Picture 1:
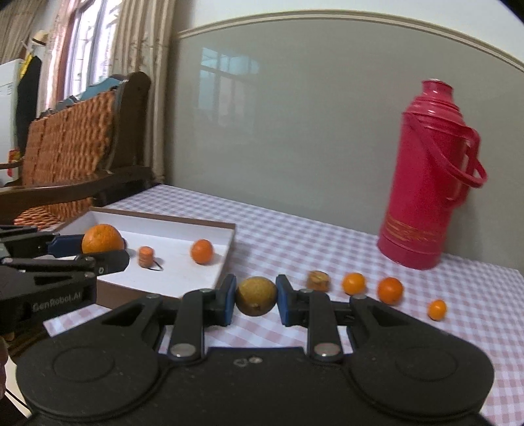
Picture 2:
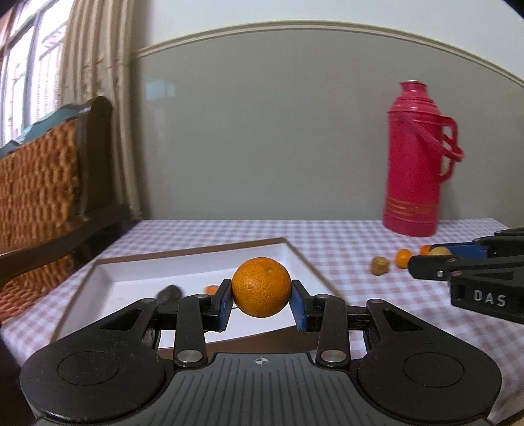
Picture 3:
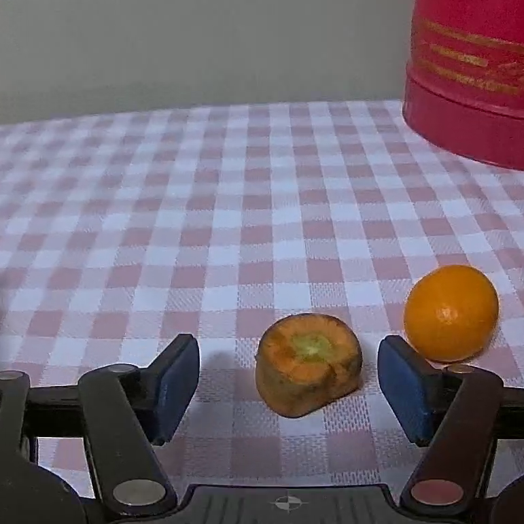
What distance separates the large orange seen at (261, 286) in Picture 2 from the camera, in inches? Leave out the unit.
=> 5.1
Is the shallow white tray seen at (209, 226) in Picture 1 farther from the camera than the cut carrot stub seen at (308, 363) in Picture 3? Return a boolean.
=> true
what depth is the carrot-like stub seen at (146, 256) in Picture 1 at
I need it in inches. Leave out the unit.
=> 13.5
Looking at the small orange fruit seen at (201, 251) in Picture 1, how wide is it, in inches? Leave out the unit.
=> 1.5
